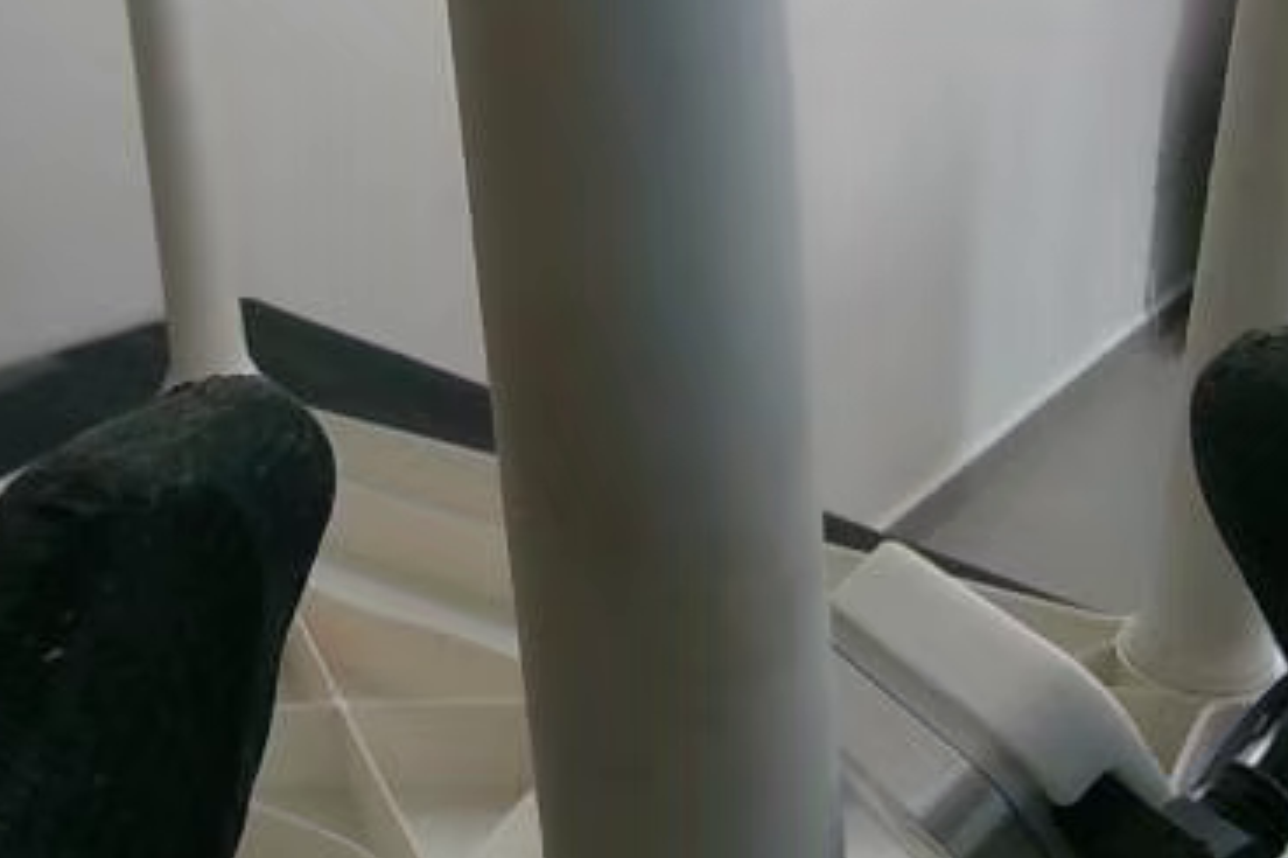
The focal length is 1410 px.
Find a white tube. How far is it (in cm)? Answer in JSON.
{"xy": [712, 793], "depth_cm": 9.7}
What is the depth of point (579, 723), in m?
0.098
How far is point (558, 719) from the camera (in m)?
0.099
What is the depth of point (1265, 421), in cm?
9.1
